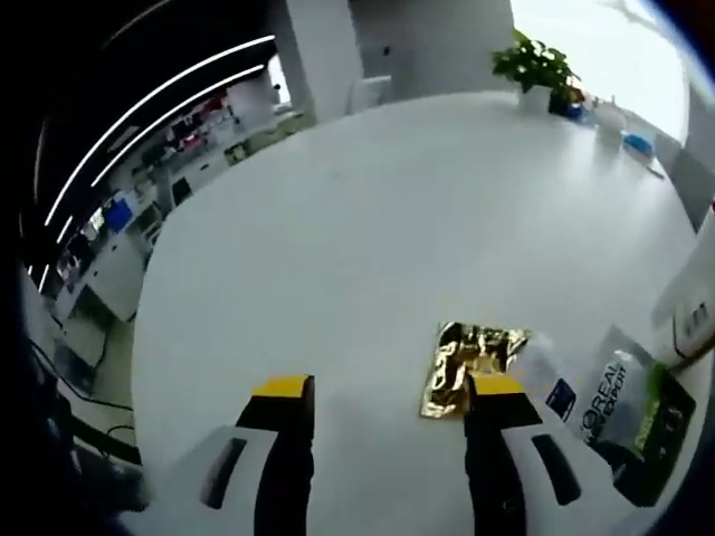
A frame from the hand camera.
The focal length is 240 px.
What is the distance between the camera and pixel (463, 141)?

around 15.1 inches

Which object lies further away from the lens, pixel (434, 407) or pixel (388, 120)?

pixel (388, 120)

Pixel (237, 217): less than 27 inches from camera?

yes

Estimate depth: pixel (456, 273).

around 7.1 inches

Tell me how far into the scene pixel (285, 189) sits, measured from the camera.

around 14.2 inches

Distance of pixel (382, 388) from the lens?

around 5.2 inches

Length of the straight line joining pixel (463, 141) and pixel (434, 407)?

around 17.5 inches

